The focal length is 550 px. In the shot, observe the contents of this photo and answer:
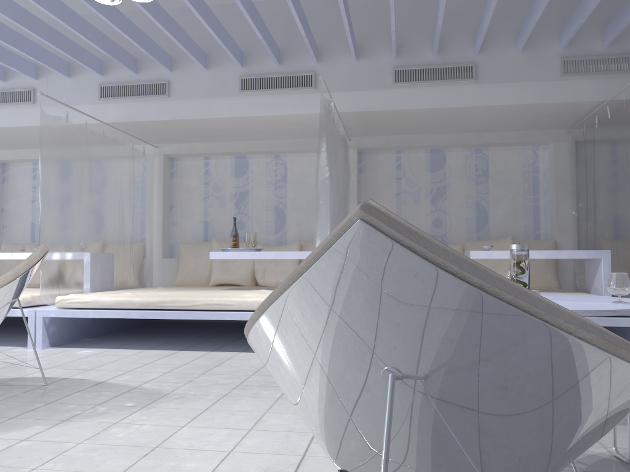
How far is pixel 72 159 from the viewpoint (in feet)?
15.3

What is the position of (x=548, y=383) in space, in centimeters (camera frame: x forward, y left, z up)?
(87, -37, -24)

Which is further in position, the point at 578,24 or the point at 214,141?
the point at 214,141

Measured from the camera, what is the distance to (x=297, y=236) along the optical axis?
6.11m

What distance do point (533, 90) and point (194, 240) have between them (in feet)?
12.7

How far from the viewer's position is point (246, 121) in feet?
17.1

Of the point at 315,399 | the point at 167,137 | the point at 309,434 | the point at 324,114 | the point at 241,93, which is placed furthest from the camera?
the point at 167,137

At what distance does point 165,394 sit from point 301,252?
7.02 feet

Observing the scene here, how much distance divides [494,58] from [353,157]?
5.78 feet

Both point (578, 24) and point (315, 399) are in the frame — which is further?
point (578, 24)

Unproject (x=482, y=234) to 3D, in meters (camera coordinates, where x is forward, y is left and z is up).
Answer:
(5.80, -1.78, 0.02)

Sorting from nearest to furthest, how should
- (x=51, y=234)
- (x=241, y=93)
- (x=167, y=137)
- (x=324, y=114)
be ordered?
(x=324, y=114) < (x=51, y=234) < (x=241, y=93) < (x=167, y=137)

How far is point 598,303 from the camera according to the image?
163cm

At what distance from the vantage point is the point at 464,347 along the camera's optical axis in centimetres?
87

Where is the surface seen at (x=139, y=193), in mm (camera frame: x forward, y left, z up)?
(5770, 1857, 452)

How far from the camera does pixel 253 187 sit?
6221 millimetres

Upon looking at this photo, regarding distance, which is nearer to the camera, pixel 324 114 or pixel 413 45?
pixel 324 114

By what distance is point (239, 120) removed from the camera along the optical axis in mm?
5152

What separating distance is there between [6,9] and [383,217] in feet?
14.0

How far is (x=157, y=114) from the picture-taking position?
16.9ft

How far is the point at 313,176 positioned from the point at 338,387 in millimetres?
5180

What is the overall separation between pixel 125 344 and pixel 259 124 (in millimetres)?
2384

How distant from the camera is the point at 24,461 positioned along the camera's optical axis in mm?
1810
